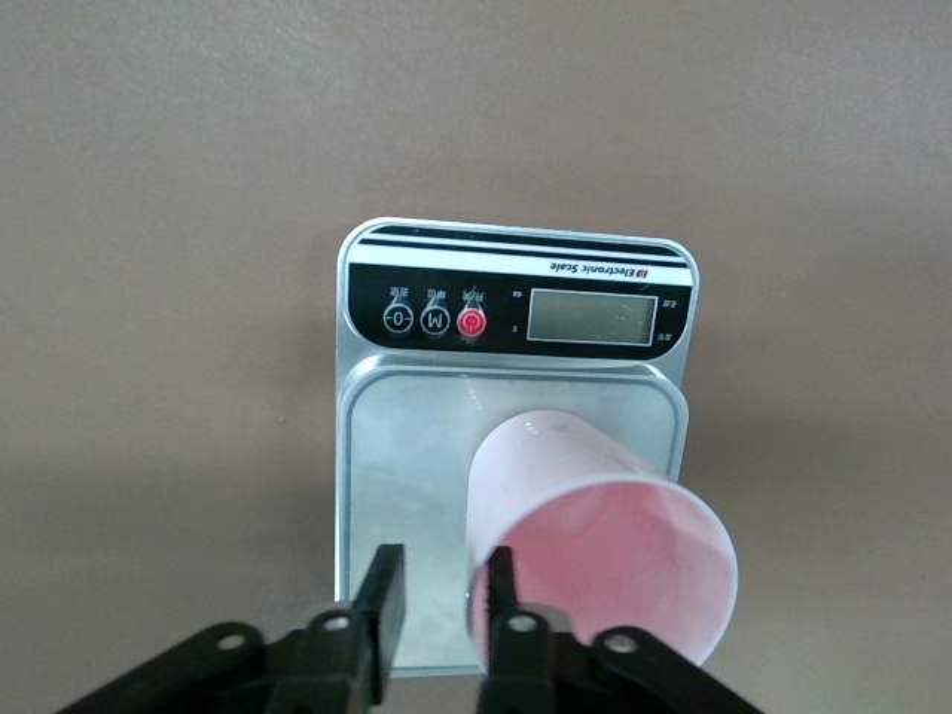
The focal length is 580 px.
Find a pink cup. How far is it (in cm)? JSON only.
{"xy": [616, 546], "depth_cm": 22.5}
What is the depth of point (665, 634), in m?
0.185
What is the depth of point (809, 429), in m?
0.291
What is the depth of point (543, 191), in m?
0.240
